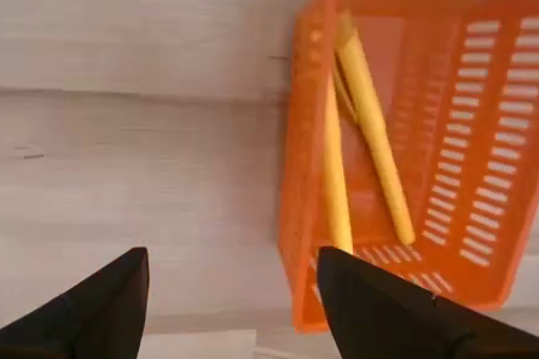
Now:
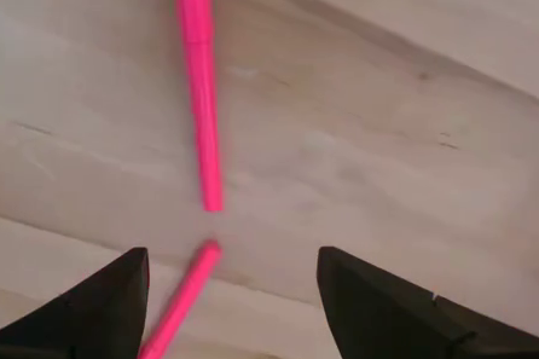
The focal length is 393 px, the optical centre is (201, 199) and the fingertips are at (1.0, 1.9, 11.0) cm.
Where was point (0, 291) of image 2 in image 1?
out of view
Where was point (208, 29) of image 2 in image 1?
out of view
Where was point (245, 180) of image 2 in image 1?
out of view
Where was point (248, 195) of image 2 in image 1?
out of view
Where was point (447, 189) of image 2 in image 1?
[61, 194]
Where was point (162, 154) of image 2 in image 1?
out of view
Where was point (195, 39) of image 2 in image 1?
out of view
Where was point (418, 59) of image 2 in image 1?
out of view
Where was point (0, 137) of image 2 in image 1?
out of view
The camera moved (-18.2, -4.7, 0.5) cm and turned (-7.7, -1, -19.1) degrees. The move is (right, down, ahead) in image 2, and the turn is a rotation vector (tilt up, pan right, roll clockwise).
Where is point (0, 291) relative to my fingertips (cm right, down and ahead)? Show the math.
Same point in image 1: out of view, so can't triangulate
Depth by eye ≈ 21.8 cm
Right of the camera ≈ -11.3 cm
Down from the camera ≈ 5.2 cm
Offset = (right, down, depth) − fingertips = (-11.3, 5.2, 21.8) − (1.0, 1.9, 11.0) = (-12.3, 3.3, 10.8) cm
If I closed now, would that point be between the fingertips? no
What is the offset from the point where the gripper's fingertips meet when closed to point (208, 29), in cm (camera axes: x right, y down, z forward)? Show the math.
Same point in image 1: out of view, so can't triangulate
Depth by eye ≈ 14.9 cm
Right of the camera = (x − centre x) × depth ÷ focal length = (208 − 201) × 14.9 ÷ 393 = 0.3 cm
Down from the camera = (y − centre y) × depth ÷ focal length = (29 − 199) × 14.9 ÷ 393 = -6.4 cm
Offset = (right, down, depth) − fingertips = (0.3, -6.4, 14.9) − (1.0, 1.9, 11.0) = (-0.7, -8.3, 3.9) cm
If I closed now, would that point be between the fingertips? no
